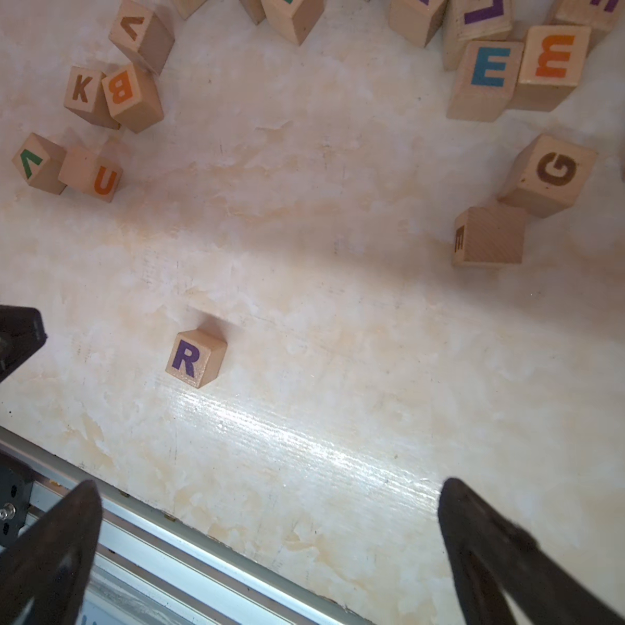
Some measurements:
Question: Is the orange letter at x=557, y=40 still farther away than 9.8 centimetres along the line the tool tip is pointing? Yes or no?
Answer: yes

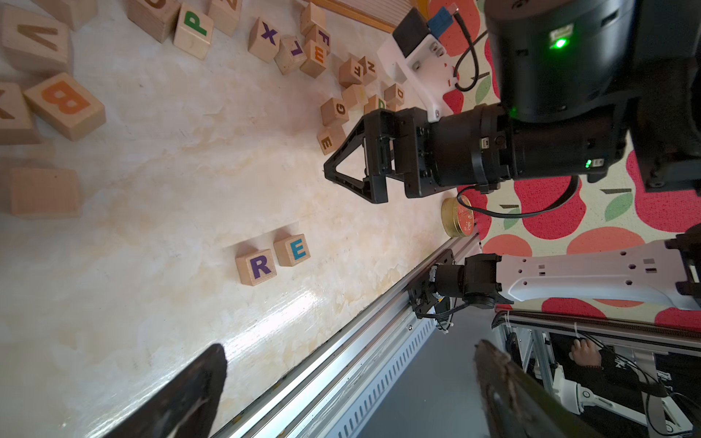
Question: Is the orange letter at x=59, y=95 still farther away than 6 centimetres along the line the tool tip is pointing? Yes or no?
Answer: yes

